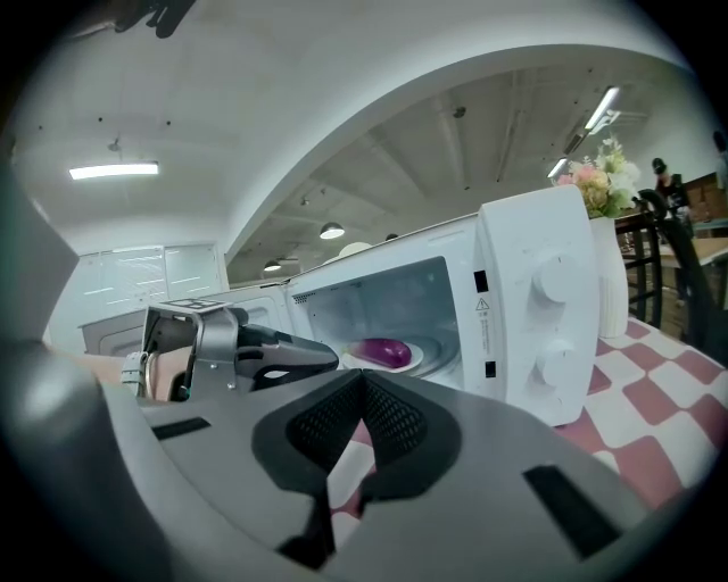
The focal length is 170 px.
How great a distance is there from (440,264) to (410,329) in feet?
1.041

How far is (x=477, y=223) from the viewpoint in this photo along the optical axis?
0.148 metres

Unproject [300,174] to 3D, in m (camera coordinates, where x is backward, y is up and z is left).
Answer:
(-1.412, 1.096, 0.629)

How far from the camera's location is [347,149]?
243.1 cm

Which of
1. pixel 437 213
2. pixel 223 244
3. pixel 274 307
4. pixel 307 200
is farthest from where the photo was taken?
pixel 437 213

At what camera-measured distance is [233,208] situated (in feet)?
7.604

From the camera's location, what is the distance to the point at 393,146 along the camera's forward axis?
97.47 inches

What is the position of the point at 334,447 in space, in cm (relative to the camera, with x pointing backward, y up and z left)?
(-7.4, -8.7, 1.7)

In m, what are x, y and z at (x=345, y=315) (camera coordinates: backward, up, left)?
(-0.476, -0.075, 0.060)

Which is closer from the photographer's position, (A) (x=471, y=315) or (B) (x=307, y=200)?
(A) (x=471, y=315)

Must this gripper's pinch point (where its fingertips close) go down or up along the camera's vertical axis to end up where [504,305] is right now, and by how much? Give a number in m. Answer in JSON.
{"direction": "up", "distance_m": 0.039}

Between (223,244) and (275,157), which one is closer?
(275,157)

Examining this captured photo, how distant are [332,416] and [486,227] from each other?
0.583 feet

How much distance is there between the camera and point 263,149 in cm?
162.1

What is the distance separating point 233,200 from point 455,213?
505.8cm

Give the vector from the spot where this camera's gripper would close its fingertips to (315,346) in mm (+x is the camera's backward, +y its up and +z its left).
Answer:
(-58, -5, 44)

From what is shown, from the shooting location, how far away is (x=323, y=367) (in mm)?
156

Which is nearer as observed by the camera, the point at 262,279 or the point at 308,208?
the point at 308,208

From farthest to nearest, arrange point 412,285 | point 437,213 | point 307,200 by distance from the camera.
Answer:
1. point 437,213
2. point 307,200
3. point 412,285

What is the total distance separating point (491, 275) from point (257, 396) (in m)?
0.195

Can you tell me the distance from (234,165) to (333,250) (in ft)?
13.030

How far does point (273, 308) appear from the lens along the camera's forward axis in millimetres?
292

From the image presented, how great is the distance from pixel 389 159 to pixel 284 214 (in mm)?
2586

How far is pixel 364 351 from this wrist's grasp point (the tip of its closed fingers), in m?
0.210

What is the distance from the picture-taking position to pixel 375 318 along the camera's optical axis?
522mm

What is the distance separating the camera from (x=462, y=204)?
4018 mm

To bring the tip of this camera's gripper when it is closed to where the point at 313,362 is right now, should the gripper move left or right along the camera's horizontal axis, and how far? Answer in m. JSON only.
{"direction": "left", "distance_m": 0.043}
